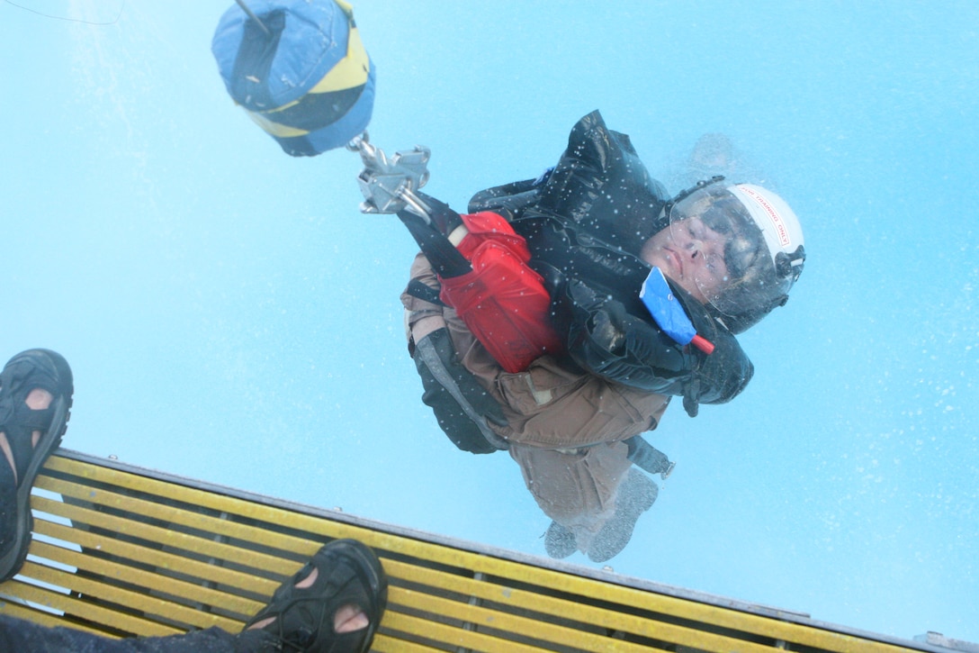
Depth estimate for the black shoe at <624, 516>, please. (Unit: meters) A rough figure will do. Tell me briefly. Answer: Estimated at 1.9 m.
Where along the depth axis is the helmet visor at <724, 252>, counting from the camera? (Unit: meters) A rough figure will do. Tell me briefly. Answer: Its depth is about 1.6 m.
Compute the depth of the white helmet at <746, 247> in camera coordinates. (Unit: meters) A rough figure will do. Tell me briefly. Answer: Somewhere near 1.6 m.
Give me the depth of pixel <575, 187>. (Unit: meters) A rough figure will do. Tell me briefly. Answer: Looks like 1.6 m.
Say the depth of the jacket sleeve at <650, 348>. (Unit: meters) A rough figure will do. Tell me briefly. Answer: 1.4 m or so.
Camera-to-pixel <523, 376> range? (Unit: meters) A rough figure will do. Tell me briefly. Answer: It's 1.6 m away.
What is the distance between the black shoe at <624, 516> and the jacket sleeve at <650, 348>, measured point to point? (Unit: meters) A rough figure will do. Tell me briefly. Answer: Somewhere around 0.7 m.
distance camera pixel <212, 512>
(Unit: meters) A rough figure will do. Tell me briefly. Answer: Close to 1.6 m.
